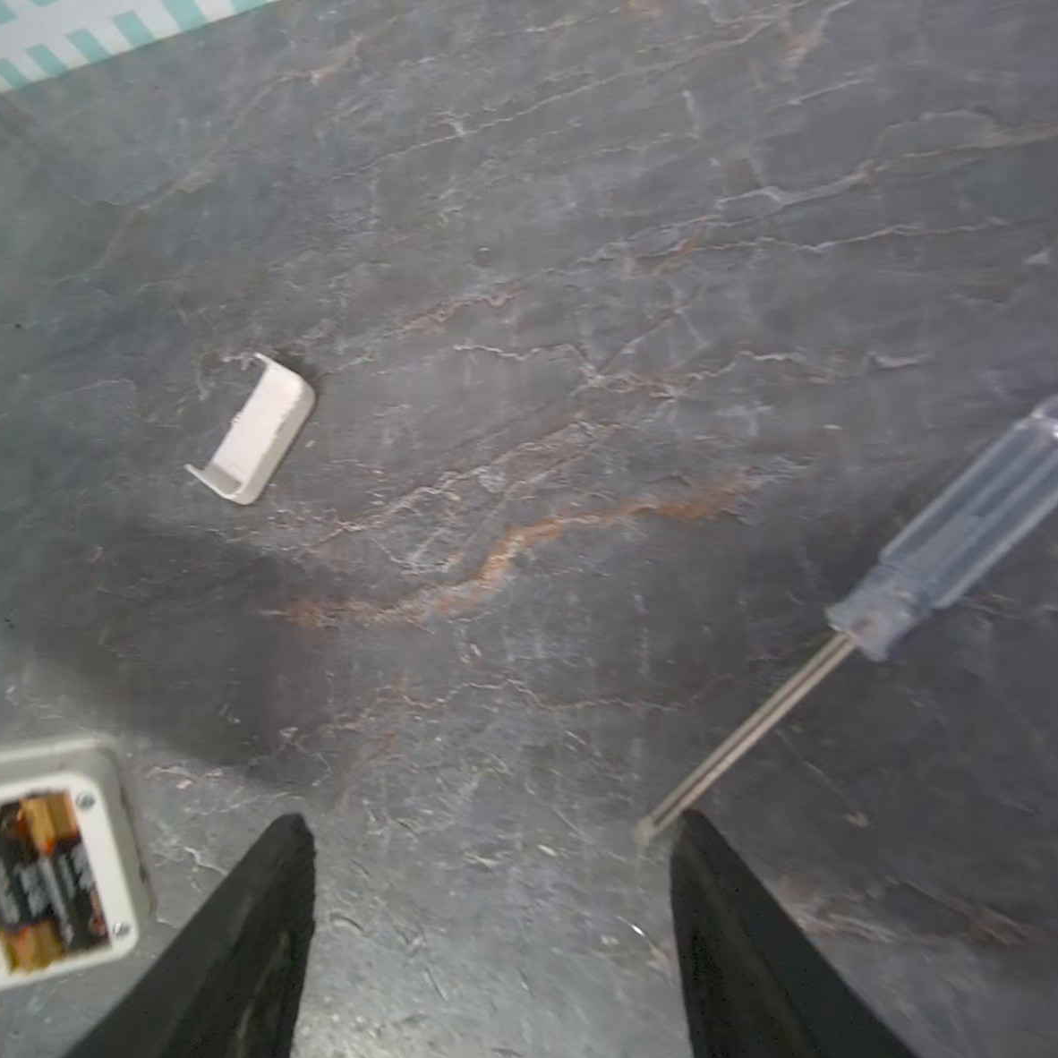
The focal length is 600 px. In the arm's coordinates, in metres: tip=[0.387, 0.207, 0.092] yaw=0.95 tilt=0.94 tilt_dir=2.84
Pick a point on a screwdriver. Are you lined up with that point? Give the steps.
Screwdriver: at (1057, 441)
Going straight down, the gripper lands at: (599, 829)
Gap right in the image ≈ 0.122 m
Gap up in the image ≈ 0.082 m
Image right, in the arm's axes = (cos(yaw), sin(yaw)) = (cos(0.95), sin(0.95)) = (0.582, 0.813)
Image up, in the arm's axes = (-sin(yaw), cos(yaw)) = (-0.813, 0.582)
Move = gap right × image right + gap up × image up = 0.122 × (0.582, 0.813) + 0.082 × (-0.813, 0.582) = (0.004, 0.147) m
Target = tip + move = (0.387, 0.207) + (0.004, 0.147) = (0.391, 0.354) m
Length of the move = √(0.004² + 0.147²) = 0.147 m
Lined up (within 0.02 m)? 0.147 ≥ 0.02, so no
